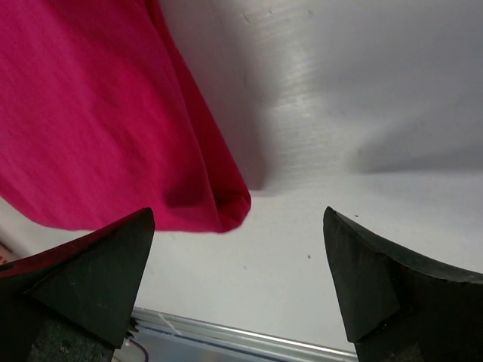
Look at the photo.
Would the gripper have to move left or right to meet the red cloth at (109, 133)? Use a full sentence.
Relative to the end effector, the red cloth falls on the left.
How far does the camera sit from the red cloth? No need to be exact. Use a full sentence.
The range from the camera to the red cloth is 15 cm.
